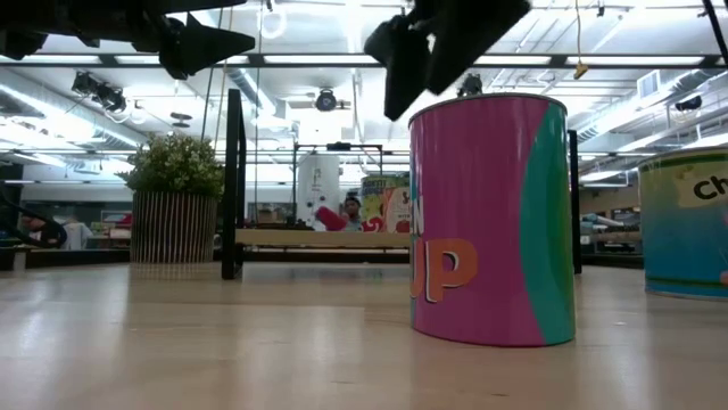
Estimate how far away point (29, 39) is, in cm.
35.2
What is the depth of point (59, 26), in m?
0.312
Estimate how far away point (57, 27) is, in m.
0.313
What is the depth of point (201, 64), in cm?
39.0
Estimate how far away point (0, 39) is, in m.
0.311
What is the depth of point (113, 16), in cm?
30.9
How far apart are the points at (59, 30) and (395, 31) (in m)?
0.286
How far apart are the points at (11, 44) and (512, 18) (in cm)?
43.9
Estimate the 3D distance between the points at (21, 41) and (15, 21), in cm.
5.8
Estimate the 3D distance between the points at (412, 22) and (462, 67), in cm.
9.5
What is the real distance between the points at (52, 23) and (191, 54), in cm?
11.0
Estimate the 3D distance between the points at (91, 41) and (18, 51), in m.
0.087
